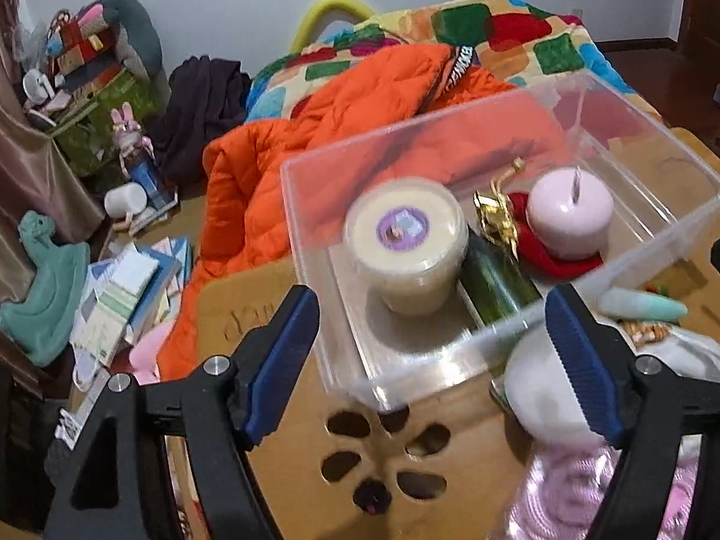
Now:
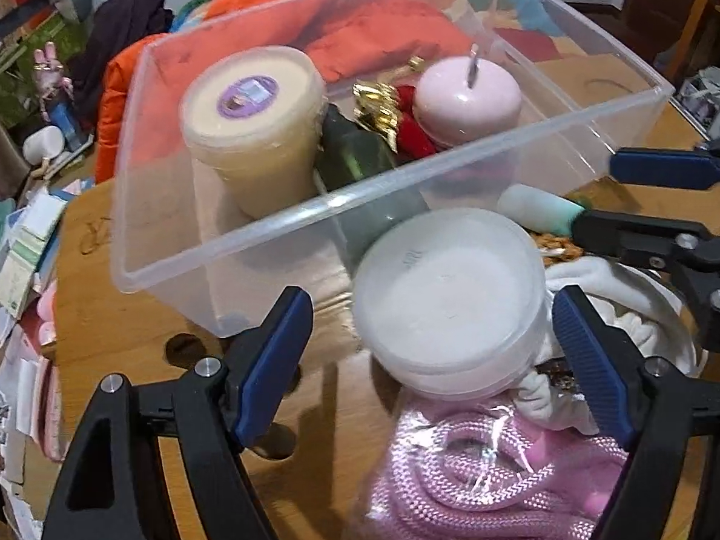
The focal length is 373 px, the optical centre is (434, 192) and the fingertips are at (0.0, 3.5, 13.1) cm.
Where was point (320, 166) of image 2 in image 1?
[463, 279]
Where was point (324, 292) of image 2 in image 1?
[469, 376]
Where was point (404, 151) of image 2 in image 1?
[523, 257]
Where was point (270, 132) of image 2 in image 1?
[431, 265]
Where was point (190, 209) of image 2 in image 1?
[339, 306]
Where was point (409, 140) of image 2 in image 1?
[527, 248]
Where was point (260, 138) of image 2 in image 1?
[423, 270]
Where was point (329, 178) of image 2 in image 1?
[472, 291]
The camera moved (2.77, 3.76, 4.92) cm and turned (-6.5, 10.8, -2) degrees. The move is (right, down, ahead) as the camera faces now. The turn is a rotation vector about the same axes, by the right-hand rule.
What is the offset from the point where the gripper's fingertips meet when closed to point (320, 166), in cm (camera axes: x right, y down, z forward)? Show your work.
Match in image 1: (463, 279)
Lens distortion: too large to triangulate
Depth ≈ 16.5 cm
Right of the camera ≈ -5.2 cm
Down from the camera ≈ -1.2 cm
From the fingertips = (right, down, depth) − fingertips = (-5.2, -1.2, 16.5) − (0.0, 3.5, 13.1) = (-5.2, -4.7, 3.4) cm
Between the fingers? no
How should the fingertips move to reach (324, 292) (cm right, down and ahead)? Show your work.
Match in image 1: (469, 376)
Lens distortion: too large to triangulate
Depth ≈ 15.7 cm
Right of the camera ≈ -4.9 cm
Down from the camera ≈ 4.5 cm
From the fingertips = (right, down, depth) − fingertips = (-4.9, 4.5, 15.7) − (0.0, 3.5, 13.1) = (-4.9, 1.0, 2.6) cm
Between the fingers? no
